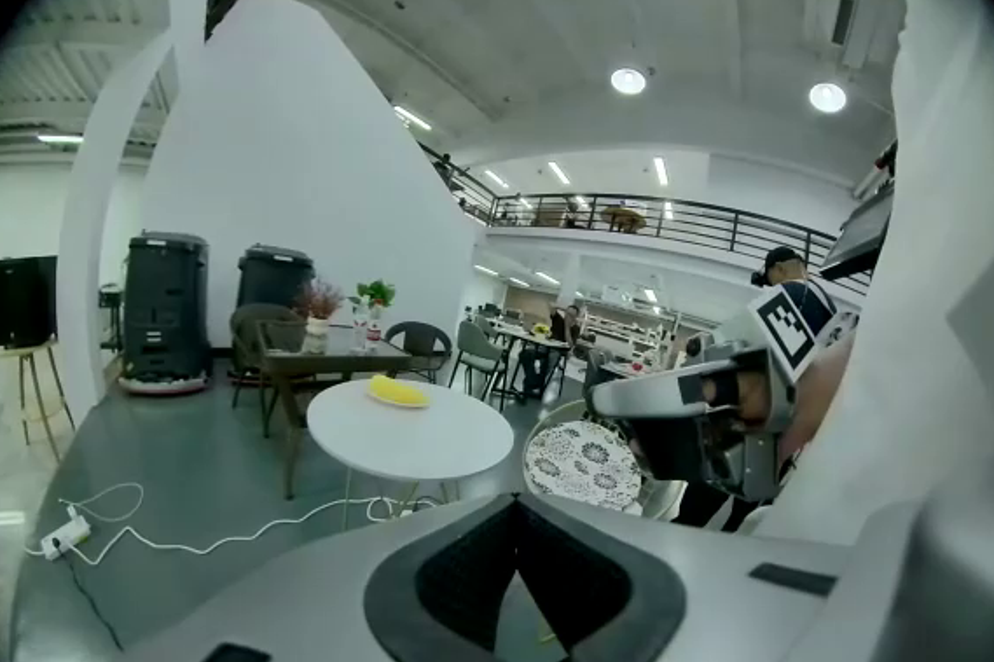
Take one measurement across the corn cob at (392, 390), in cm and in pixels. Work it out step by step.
Real size ≈ 15.8 cm
Opposite edges: (371, 383), (426, 402)
Size in pixels = √((426 - 371)² + (402 - 383)²) = 58 px
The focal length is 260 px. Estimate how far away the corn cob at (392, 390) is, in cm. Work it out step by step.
Distance from the camera = focal length × real size / size in pixels = 260 × 15.8 / 58 = 70.8 cm
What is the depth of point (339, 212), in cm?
214.9
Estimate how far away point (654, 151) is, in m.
3.54
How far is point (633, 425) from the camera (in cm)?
20.3
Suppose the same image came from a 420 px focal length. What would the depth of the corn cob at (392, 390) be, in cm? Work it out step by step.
Distance from the camera = focal length × real size / size in pixels = 420 × 15.8 / 58 = 114.4 cm
